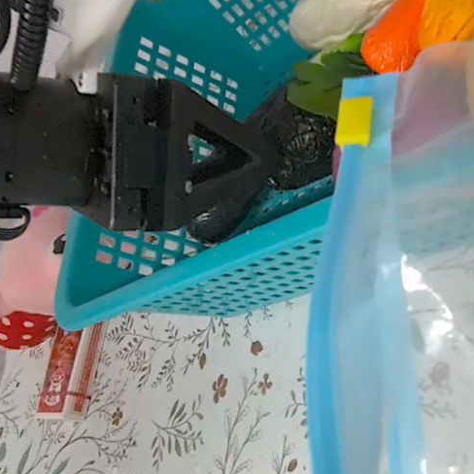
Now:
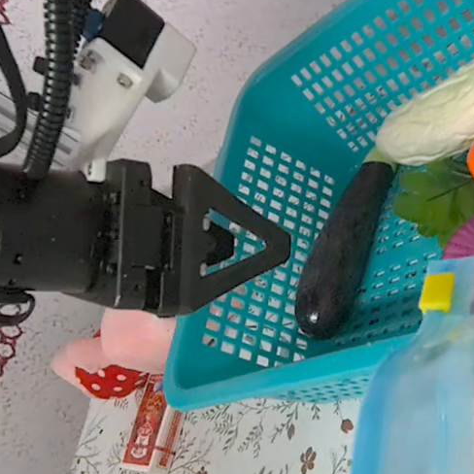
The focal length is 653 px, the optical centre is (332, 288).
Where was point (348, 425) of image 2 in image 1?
[258, 347]
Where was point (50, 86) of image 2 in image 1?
moved
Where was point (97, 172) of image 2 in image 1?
moved
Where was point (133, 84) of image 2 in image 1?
moved
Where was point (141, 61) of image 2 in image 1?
moved
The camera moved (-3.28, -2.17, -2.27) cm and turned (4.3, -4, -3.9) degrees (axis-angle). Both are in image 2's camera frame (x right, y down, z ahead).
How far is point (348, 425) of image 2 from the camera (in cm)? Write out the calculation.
Match in image 1: (258, 347)
Lens distortion: small, but non-square pixels can throw off triangulation
Estimated depth ~ 43.7 cm
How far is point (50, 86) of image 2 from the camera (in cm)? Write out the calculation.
Match in image 1: it moved, so can't triangulate
Estimated depth ~ 26.6 cm
